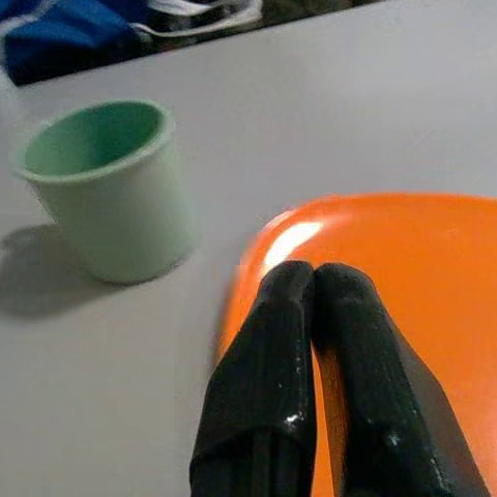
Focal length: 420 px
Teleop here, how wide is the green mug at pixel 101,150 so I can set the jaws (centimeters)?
around 7.2 centimeters
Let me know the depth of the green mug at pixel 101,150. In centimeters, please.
around 25.6 centimeters
